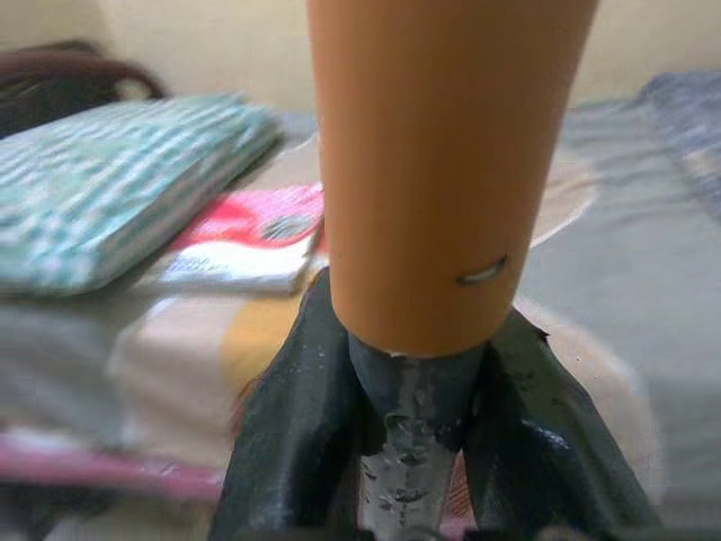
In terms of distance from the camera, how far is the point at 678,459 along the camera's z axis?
1.374 feet

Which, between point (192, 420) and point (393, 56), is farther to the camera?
point (192, 420)

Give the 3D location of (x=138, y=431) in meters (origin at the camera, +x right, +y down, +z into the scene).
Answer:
(-0.294, 0.209, 0.590)

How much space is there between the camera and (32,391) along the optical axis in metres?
0.602

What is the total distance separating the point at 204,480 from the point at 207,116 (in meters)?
0.597

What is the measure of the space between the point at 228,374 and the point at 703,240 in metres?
0.586

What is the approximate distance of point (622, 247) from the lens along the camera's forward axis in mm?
564

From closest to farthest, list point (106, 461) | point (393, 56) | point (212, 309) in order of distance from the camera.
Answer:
point (393, 56) → point (212, 309) → point (106, 461)

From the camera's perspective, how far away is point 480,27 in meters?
0.046

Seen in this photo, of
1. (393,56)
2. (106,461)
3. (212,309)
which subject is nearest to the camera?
(393,56)

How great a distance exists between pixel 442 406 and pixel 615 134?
37.48 inches

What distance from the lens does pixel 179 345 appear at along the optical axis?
0.506m

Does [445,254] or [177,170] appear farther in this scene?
[177,170]

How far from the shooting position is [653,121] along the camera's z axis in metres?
0.884

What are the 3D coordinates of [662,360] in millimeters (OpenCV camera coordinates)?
(274, 83, 421)

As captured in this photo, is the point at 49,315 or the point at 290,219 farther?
the point at 290,219

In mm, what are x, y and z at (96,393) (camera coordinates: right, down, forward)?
(-340, 157, 577)

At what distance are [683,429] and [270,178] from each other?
695 mm

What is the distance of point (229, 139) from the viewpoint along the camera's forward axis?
79.9 cm

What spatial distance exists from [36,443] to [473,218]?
816 mm

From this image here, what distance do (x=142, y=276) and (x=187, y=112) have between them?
1.266 ft

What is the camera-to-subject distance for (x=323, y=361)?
0.065m

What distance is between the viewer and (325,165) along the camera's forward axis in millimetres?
68
